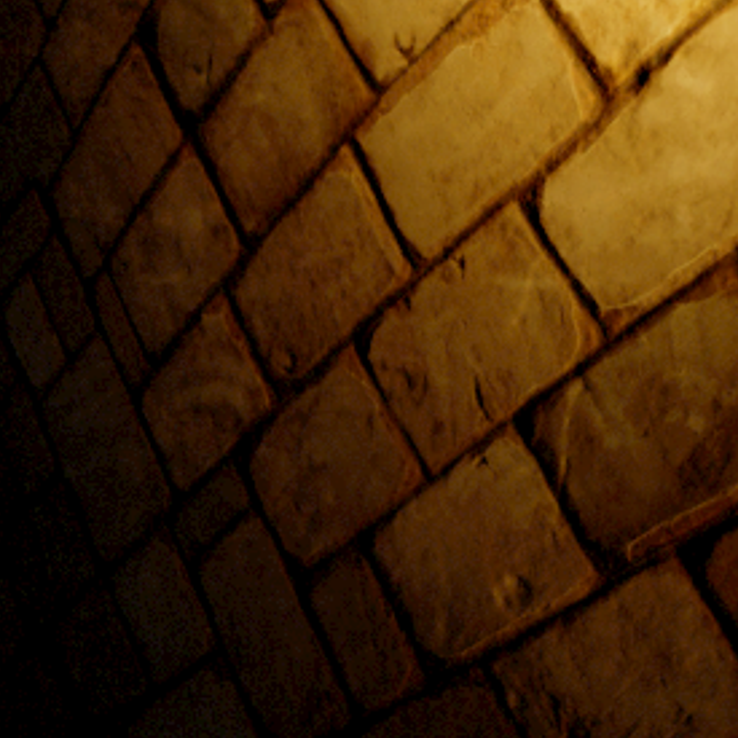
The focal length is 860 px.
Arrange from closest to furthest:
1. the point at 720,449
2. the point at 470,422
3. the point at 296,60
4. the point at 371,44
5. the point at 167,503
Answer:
the point at 720,449 < the point at 470,422 < the point at 371,44 < the point at 296,60 < the point at 167,503

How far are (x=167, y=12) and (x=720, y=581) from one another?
5.71ft

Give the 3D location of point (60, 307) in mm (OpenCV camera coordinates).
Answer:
(-853, -148, 2418)

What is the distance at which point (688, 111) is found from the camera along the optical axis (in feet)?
4.63

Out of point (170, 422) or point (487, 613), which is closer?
point (487, 613)

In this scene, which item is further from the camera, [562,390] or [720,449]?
[562,390]

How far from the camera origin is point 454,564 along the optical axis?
1.60 metres

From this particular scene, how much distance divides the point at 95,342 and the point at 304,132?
846 millimetres

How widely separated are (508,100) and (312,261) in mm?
494

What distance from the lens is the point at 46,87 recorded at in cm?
249

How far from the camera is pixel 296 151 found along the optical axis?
190 cm

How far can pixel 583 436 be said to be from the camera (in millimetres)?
1470

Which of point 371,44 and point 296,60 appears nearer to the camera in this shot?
point 371,44

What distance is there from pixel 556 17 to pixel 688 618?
101cm

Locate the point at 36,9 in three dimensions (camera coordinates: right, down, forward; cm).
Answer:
(-90, -93, 252)

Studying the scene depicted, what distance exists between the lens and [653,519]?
1386mm

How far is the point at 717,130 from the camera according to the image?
4.54 feet

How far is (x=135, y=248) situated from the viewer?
2.22 metres

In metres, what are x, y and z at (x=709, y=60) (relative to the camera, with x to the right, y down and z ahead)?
(0.50, -0.44, 1.40)

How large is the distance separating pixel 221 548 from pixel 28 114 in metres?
1.38

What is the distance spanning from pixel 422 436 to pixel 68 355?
1190 millimetres

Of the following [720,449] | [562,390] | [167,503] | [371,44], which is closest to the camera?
[720,449]

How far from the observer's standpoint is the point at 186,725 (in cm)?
203
